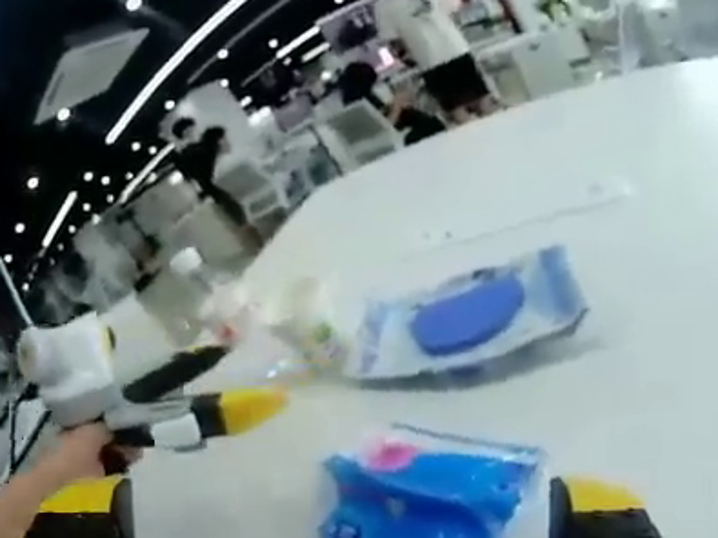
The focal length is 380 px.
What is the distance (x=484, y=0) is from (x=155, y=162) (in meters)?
4.936

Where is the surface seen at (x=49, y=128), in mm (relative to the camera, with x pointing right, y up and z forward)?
(-3189, 1633, 2910)

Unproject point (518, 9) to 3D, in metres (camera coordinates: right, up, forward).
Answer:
(2.175, 3.566, 4.030)

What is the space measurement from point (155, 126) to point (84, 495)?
5372mm

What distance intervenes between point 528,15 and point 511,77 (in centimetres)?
277.1

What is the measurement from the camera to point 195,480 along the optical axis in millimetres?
333

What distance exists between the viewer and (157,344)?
1.870 m

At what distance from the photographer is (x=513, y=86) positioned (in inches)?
100.52

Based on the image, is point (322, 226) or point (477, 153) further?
point (322, 226)

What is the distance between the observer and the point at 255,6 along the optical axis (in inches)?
157.95

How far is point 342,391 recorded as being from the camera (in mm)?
343

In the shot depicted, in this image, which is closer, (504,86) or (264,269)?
(264,269)

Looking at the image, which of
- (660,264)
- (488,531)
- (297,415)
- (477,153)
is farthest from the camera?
(477,153)

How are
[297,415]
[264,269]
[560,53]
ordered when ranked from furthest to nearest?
[560,53] > [264,269] > [297,415]

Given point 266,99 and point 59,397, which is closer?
point 59,397

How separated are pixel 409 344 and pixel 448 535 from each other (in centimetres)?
18.5

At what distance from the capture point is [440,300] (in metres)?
0.360

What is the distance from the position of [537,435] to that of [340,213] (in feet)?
2.204

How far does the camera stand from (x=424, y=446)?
245 millimetres

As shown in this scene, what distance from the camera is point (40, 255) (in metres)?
3.601

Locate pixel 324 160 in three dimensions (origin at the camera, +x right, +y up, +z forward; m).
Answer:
(-0.307, 1.004, 3.460)

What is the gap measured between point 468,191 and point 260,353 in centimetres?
38.4

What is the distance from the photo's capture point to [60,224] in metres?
3.762
